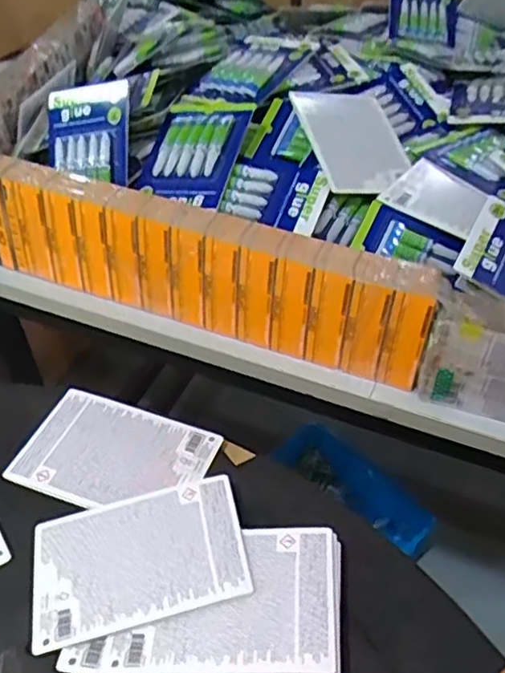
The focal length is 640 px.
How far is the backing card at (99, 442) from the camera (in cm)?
59.7
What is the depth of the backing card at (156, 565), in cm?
51.8
